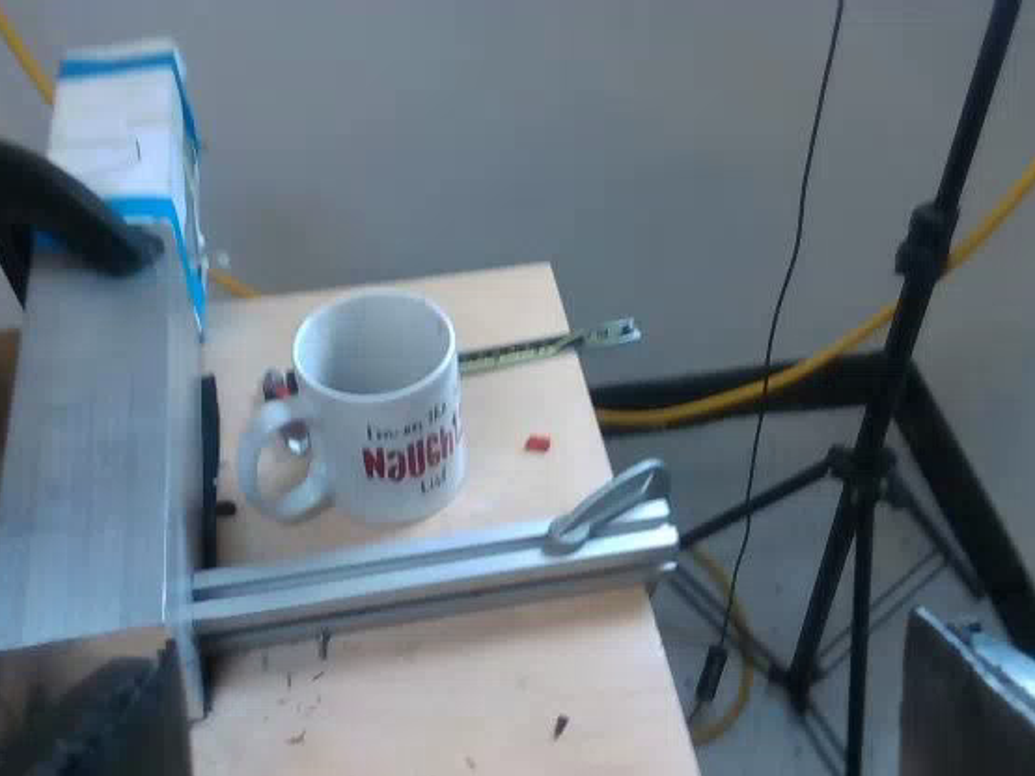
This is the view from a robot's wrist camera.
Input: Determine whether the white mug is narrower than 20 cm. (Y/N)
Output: Y
